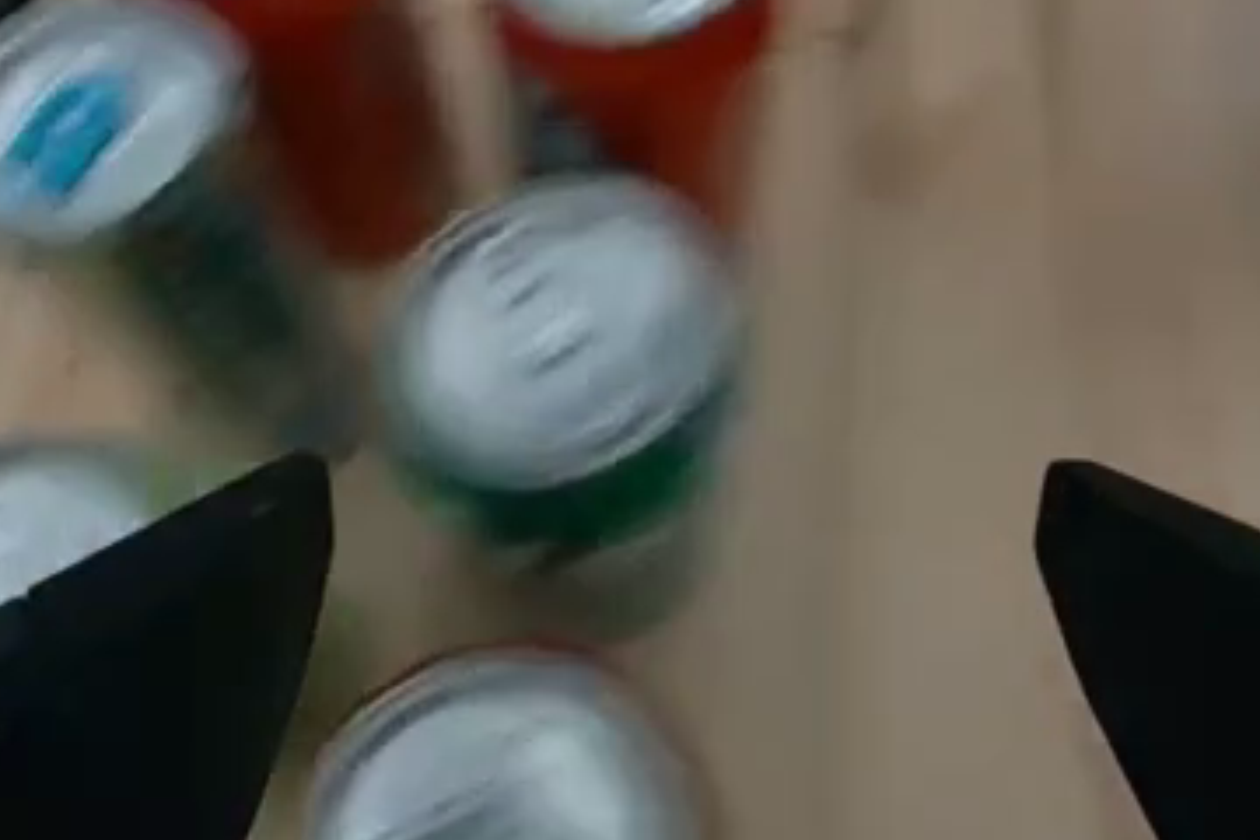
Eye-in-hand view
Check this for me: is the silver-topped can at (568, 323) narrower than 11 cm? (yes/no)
Yes.
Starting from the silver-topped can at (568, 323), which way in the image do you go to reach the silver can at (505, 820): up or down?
Down.
